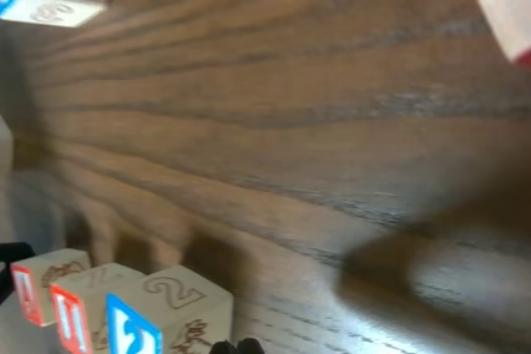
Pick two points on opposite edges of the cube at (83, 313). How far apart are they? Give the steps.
True span ≈ 3.8 cm
Opposite edges: (68, 349), (104, 264)
Span in pixels = √((104 − 68)² + (349 − 264)²) = 92 px
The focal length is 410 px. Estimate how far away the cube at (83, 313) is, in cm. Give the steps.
Depth = focal length × true span ÷ span in pixels = 410 × 3.8 ÷ 92 = 16.9 cm
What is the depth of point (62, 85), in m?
0.18
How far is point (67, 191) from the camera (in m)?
0.21
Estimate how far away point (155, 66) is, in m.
0.14
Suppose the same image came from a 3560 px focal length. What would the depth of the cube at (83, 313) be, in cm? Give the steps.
Depth = focal length × true span ÷ span in pixels = 3560 × 3.8 ÷ 92 = 147.0 cm
